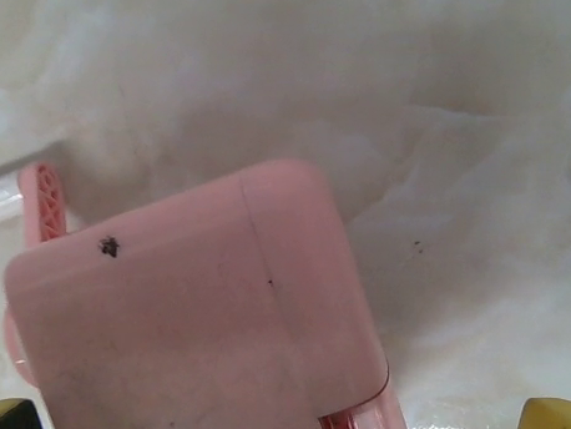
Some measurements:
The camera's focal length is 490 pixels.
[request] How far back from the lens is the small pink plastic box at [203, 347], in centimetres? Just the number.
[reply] 8.5
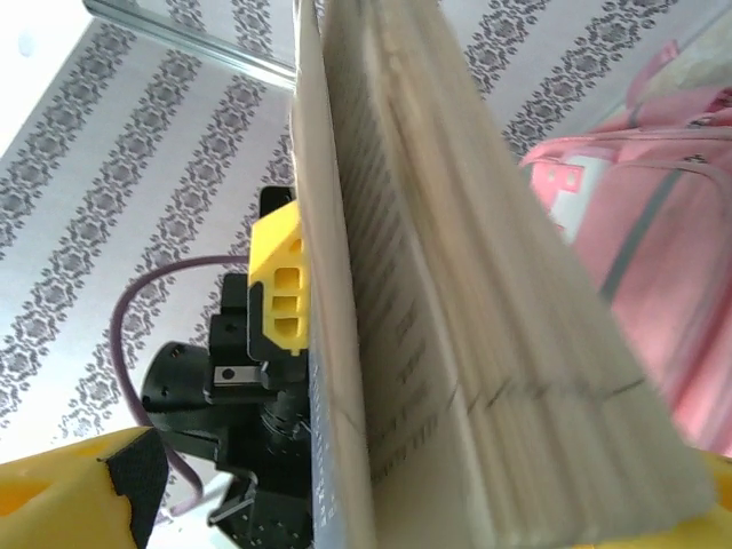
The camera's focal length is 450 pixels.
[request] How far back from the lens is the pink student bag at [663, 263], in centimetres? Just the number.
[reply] 29.0
